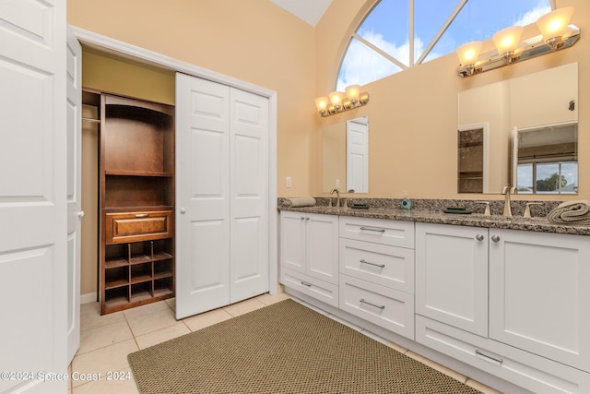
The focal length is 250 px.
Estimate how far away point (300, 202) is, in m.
2.711
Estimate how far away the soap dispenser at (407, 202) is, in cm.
226.2
